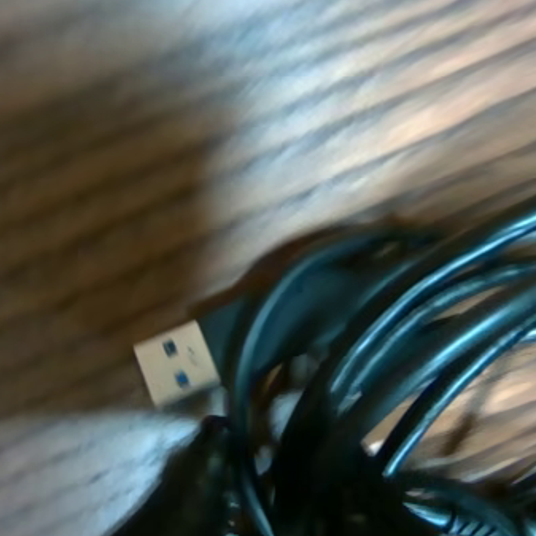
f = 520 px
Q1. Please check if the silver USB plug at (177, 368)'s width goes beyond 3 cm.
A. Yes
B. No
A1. B

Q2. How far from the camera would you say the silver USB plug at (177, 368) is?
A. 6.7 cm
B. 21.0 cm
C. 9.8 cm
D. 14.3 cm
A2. C

